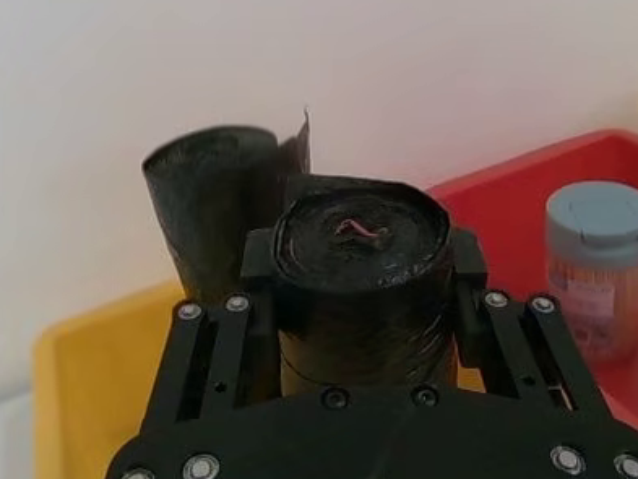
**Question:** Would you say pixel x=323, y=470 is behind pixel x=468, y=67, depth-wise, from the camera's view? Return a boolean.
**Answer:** false

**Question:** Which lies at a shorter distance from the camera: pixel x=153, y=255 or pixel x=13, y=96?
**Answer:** pixel x=13, y=96

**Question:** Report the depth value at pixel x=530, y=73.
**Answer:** about 0.424 m

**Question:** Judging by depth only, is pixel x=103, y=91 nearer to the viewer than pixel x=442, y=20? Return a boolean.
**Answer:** true

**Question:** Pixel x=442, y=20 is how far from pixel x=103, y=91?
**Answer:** about 0.205 m

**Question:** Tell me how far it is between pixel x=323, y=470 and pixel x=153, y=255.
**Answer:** about 0.267 m

